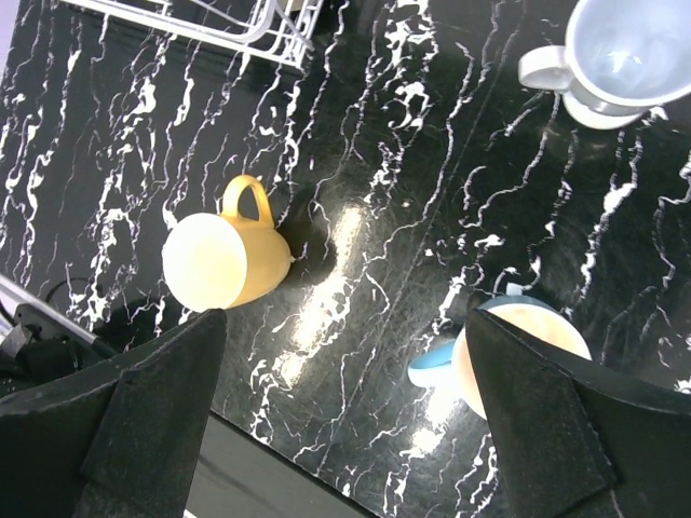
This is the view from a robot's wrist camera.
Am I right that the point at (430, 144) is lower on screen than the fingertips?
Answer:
no
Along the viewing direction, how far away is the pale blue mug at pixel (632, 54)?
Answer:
around 30.6 cm
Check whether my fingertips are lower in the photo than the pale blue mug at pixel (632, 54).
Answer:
yes
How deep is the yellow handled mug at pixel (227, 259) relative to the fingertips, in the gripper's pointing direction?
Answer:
around 13.8 cm
